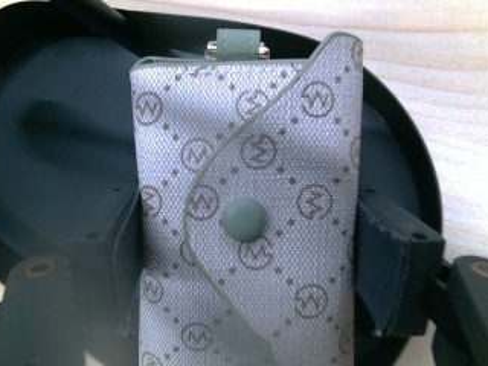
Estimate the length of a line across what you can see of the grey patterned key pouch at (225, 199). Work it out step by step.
Real span ≈ 5.2 cm
Endpoints: (142, 199), (354, 199)
Apparent span = 354 − 142 = 212 px
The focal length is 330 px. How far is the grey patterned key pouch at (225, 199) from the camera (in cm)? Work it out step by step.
Depth = focal length × real span / apparent span = 330 × 5.2 / 212 = 8.1 cm
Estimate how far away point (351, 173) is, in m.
0.079
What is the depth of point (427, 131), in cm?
12.3
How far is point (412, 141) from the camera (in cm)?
10.5
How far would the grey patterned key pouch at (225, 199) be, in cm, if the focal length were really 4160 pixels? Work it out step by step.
Depth = focal length × real span / apparent span = 4160 × 5.2 / 212 = 102.0 cm
